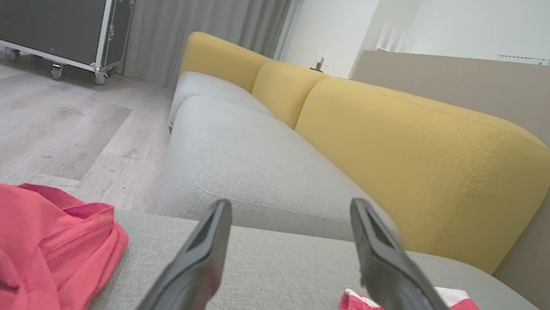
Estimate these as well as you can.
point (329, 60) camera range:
223 cm
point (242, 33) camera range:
347 cm
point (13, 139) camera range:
120 cm
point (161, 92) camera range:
301 cm
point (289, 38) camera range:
320 cm
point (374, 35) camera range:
188 cm
